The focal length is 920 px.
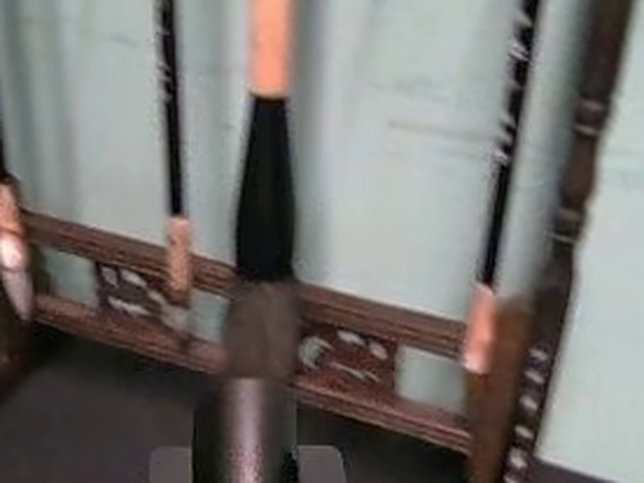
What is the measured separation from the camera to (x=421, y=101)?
37.2 centimetres

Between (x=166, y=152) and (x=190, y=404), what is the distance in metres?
0.17

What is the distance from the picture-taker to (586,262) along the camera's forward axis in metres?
0.38

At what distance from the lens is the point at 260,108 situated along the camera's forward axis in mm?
307

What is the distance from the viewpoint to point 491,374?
35.1 cm

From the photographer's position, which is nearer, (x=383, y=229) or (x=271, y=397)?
(x=271, y=397)

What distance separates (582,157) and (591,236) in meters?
0.08

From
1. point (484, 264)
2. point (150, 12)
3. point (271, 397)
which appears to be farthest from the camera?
point (150, 12)

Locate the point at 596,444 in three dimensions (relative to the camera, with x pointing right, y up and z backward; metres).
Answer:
(0.119, -0.088, -0.427)

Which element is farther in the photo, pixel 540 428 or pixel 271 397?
pixel 540 428

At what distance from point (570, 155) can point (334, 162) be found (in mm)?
125

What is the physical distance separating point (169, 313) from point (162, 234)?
7.1 centimetres

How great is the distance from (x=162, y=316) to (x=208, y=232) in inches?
2.25

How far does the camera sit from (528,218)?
0.38 metres

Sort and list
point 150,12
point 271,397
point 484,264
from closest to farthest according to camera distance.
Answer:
1. point 271,397
2. point 484,264
3. point 150,12

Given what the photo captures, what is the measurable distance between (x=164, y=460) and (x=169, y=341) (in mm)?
256

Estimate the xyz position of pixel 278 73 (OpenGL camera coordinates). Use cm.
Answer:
(-1.4, 5.5, -30.0)

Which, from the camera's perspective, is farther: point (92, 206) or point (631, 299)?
point (92, 206)

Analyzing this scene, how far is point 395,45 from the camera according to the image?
362mm

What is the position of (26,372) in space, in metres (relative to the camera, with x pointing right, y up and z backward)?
(-0.155, -0.069, -0.473)

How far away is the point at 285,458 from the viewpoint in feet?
0.52

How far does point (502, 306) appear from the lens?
0.34 metres

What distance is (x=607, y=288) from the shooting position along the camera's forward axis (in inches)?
15.09
